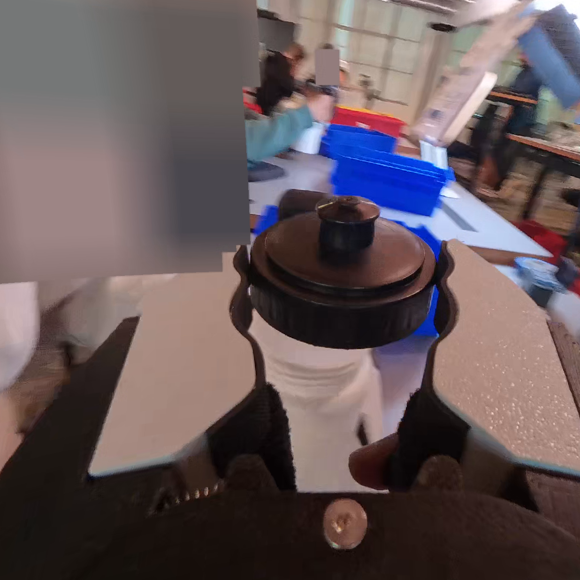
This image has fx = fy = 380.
Taking depth into account, the point at (571, 462) and the point at (435, 441) are 1 inch apart.
The point at (435, 441) has a depth from the camera of 3 inches.
The z-distance from the camera to the point at (209, 403) is 3 inches.
From where the picture was taken, the point at (280, 184) is about 38 inches away.
The point at (543, 56) is at a depth of 31 inches.
Measured from the camera, the point at (190, 325) is 4 inches away.
